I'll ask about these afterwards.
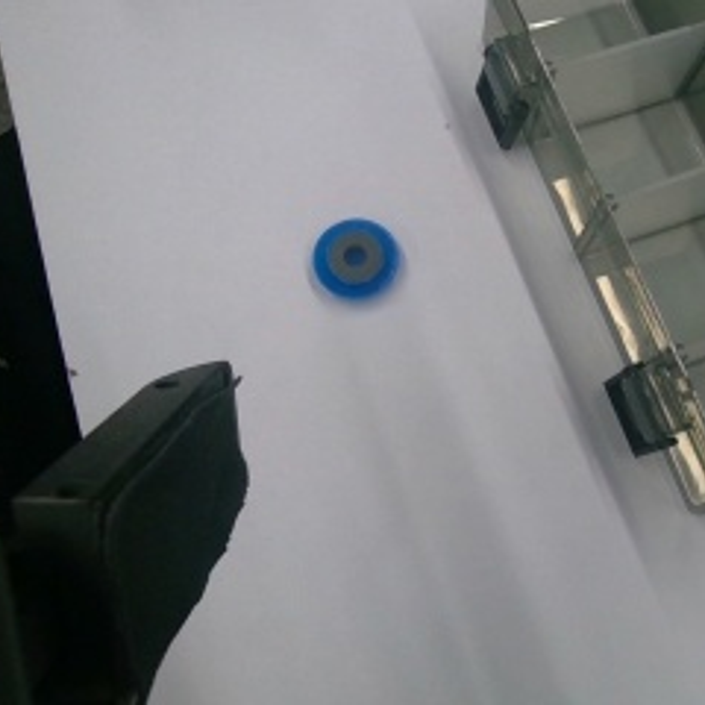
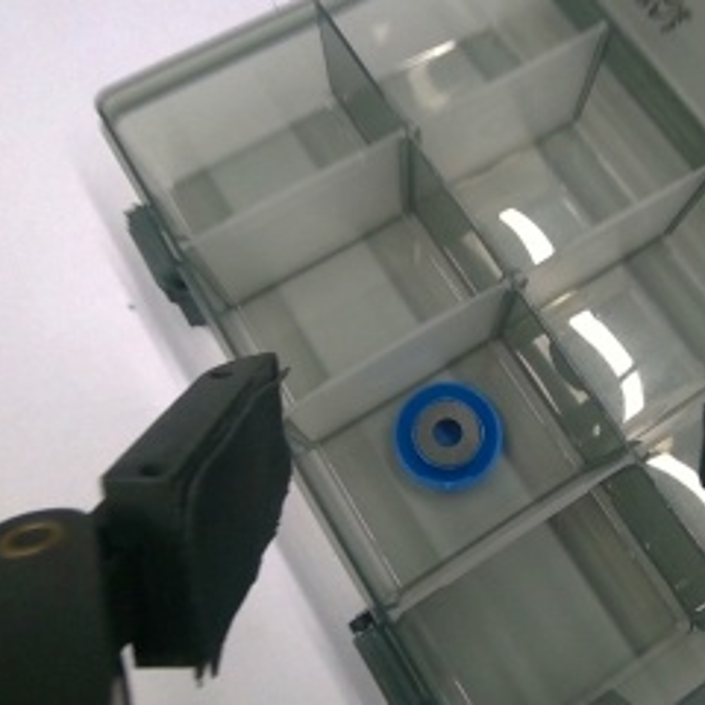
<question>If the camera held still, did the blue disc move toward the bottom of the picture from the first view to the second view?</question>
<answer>yes</answer>
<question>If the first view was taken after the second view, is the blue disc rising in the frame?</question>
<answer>yes</answer>
